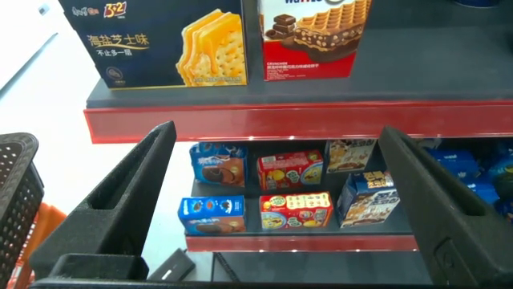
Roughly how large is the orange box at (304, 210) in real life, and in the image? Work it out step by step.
Actual size ≈ 14.6 cm
Edge pixels: (261, 213), (333, 208)
Size in the image = √((333 − 261)² + (213 − 208)²) = 72 px
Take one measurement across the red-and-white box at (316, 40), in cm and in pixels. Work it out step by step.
Actual size ≈ 8.9 cm
Edge pixels: (263, 40), (359, 40)
Size in the image = 359 − 263 = 96 px
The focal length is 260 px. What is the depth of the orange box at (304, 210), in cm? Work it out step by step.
Distance from the camera = focal length × actual size ÷ size in the image = 260 × 14.6 ÷ 72 = 52.7 cm
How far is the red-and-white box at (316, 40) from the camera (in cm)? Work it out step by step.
Distance from the camera = focal length × actual size ÷ size in the image = 260 × 8.9 ÷ 96 = 24.1 cm
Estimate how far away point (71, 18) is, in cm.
22.0
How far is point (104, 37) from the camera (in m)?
0.232
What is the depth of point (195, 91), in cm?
26.5
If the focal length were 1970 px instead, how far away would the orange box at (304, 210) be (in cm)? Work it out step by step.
Distance from the camera = focal length × actual size ÷ size in the image = 1970 × 14.6 ÷ 72 = 399.5 cm
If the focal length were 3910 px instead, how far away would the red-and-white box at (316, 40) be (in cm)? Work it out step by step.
Distance from the camera = focal length × actual size ÷ size in the image = 3910 × 8.9 ÷ 96 = 362.5 cm
